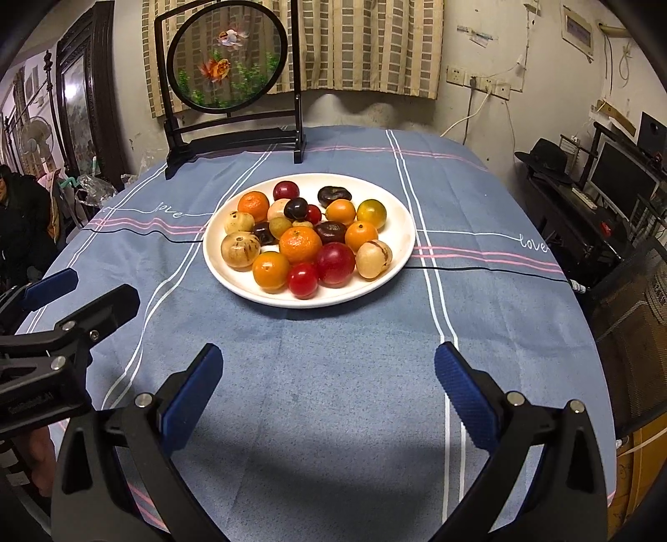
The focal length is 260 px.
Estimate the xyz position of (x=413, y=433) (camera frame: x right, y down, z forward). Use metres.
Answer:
(0.063, 0.123, 0.160)

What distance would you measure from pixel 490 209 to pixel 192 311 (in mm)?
456

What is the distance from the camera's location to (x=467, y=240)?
0.306 m

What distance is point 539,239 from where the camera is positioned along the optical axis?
310mm

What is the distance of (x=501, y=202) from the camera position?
0.379m

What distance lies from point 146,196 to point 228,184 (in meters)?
0.213

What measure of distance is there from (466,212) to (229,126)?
1.218m

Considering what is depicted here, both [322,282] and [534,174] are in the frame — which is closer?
[322,282]

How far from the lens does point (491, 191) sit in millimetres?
407

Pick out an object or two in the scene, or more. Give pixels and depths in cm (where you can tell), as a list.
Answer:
- black-framed round goldfish screen [229, 75]: 42.1 cm
- thin black cable [492, 270]
- white plate [399, 224]: 30.8 cm

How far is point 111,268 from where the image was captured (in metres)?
0.290

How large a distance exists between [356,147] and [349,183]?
0.743 ft

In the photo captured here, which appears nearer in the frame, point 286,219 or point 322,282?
point 322,282

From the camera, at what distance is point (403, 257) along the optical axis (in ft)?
0.831

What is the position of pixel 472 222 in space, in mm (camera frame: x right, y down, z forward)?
(211, -74, 333)

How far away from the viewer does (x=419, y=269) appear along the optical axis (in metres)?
0.279

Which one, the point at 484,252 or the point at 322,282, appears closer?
the point at 322,282

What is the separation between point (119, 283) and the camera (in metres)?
0.271
